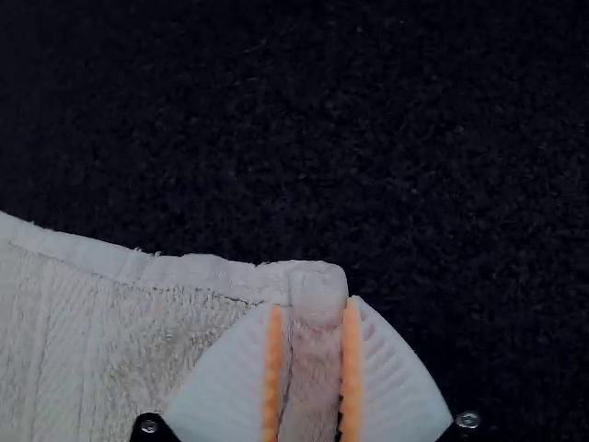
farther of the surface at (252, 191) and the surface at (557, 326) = surface at (252, 191)
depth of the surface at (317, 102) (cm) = 13.1
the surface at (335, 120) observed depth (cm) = 12.8
